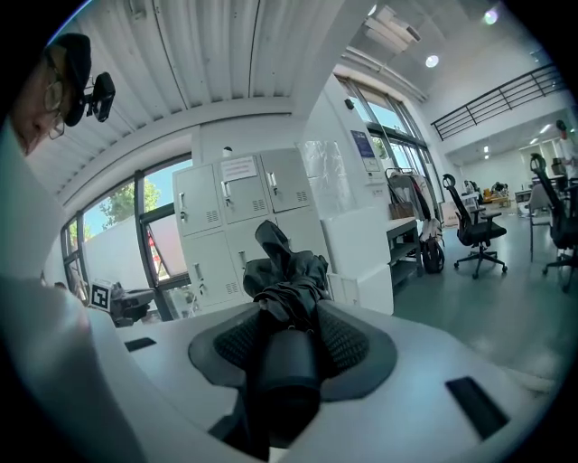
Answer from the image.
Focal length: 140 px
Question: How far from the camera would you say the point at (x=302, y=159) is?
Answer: 94.3 centimetres

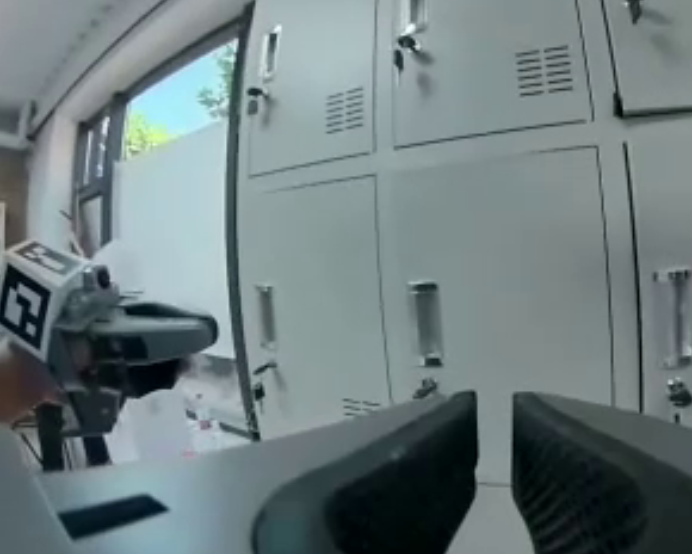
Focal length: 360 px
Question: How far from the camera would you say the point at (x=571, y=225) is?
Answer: 34.4 centimetres

